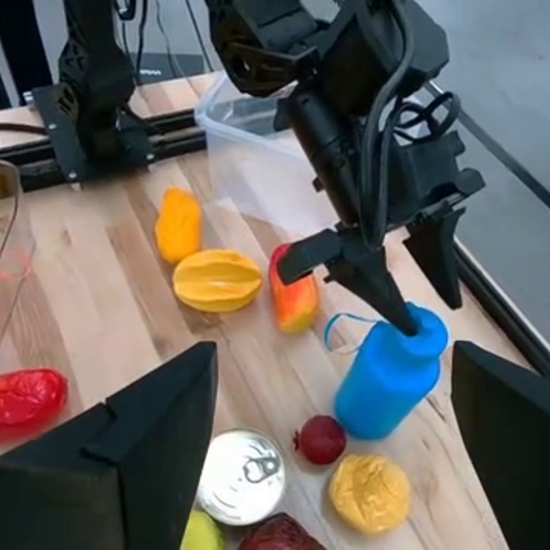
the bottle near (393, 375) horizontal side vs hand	Right
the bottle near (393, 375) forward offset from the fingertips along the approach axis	0.28 meters
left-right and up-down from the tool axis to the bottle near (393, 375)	Right 0.08 meters and down 0.18 meters
